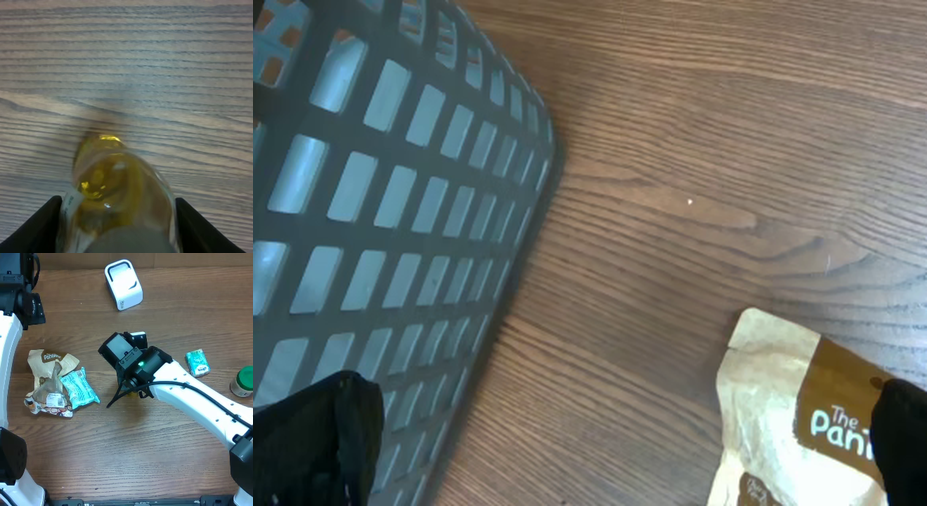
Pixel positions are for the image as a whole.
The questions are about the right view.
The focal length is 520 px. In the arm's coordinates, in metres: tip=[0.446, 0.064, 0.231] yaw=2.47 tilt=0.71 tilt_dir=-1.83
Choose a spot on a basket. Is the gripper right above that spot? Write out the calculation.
Basket: at (303, 220)
Going straight down, the gripper lands at: (738, 346)
Offset right in the image ~ -0.122 m
Offset up in the image ~ 0.045 m
Image right, in the arm's axes = (cos(yaw), sin(yaw)) = (cos(2.47), sin(2.47)) = (-0.783, 0.622)
Image up, in the arm's axes = (-sin(yaw), cos(yaw)) = (-0.622, -0.783)
Move = offset right * image right + offset up * image up = -0.122 * (-0.783, 0.622) + 0.045 * (-0.622, -0.783) = (0.068, -0.111) m
Goal = tip + move = (0.446, 0.064) + (0.068, -0.111) = (0.514, -0.047) m
Distance to move = sqrt(0.068**2 + (-0.111)**2) = 0.130 m
Lined up (within 0.02 m)? 0.130 >= 0.02, so no
